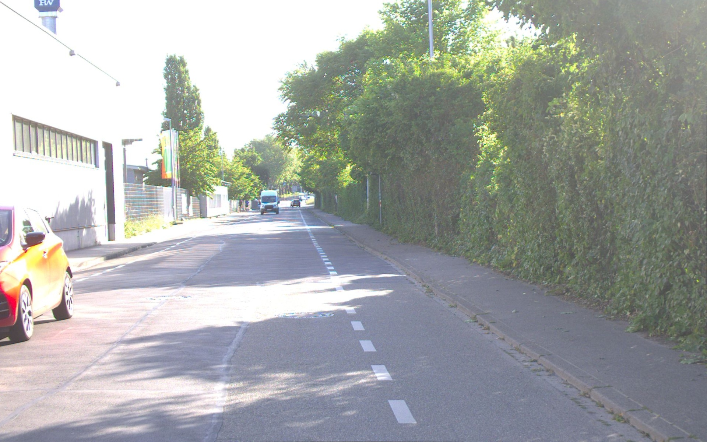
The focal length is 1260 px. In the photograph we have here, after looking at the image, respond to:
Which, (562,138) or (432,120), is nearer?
(562,138)

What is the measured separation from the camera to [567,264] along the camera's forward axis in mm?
18832

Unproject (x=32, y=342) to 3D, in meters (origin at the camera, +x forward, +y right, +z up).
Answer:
(13.78, -3.48, -1.37)

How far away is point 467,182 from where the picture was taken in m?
31.3

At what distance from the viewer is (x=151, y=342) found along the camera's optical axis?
13.3m

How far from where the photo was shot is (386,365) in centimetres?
1161

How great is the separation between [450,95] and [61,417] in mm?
23195

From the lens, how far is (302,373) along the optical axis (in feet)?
36.4

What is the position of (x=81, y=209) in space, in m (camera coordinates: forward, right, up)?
(44.65, -9.55, 0.25)

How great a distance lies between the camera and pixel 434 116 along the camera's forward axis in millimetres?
31293

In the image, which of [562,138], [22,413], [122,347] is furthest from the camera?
[562,138]

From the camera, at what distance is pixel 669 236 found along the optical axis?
12832mm

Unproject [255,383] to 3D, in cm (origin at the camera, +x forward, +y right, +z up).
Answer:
(1055, -80, -138)

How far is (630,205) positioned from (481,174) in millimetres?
15536

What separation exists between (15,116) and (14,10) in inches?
117

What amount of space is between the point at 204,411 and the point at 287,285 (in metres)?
13.0

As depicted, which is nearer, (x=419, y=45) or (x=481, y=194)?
(x=481, y=194)

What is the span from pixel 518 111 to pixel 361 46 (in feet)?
128

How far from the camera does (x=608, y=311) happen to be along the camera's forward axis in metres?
15.2

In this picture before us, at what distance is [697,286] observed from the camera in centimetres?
1254

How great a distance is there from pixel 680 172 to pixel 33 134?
2877 cm

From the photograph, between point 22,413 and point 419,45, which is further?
point 419,45

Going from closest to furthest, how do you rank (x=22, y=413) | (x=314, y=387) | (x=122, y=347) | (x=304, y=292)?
(x=22, y=413), (x=314, y=387), (x=122, y=347), (x=304, y=292)
